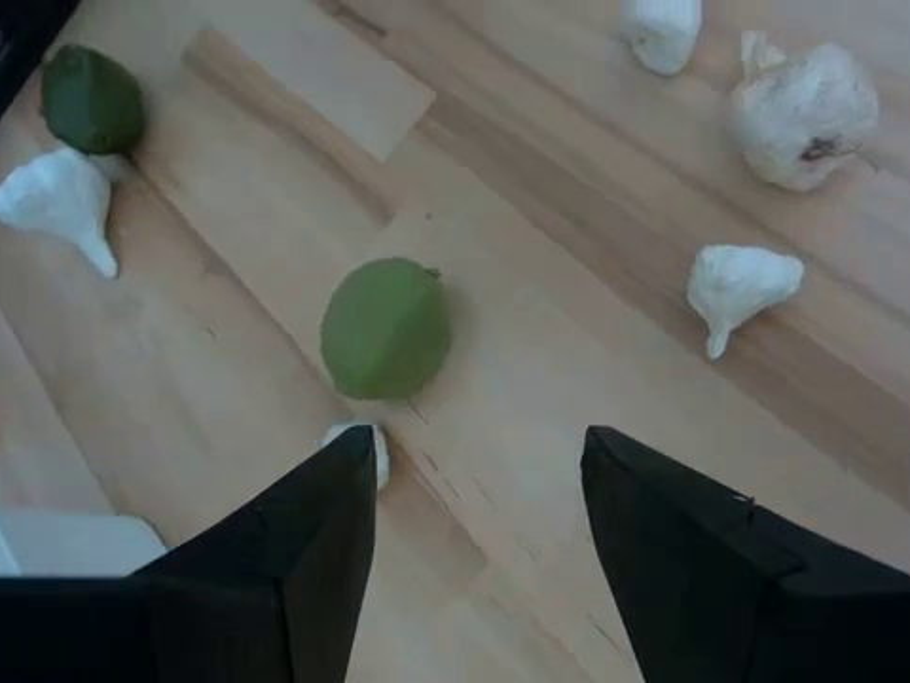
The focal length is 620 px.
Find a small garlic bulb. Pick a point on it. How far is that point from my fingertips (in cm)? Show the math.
Where the fingertips would meet: pixel (489, 450), depth ≈ 10.9 cm
Small garlic bulb: pixel (804, 101), depth ≈ 18.6 cm
Forward = object depth - fingertip depth = 18.6 - 10.9 = 7.7 cm
Right of the fingertips ≈ 10.4 cm
Down from the fingertips ≈ -9.3 cm
Straight-line distance = sqrt(forward^2 + right^2 + down^2) = sqrt(7.7^2 + 10.4^2 + (-9.3)^2) = 15.9 cm
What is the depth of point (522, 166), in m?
0.27
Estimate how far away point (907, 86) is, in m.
0.21
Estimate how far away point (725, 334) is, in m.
0.21
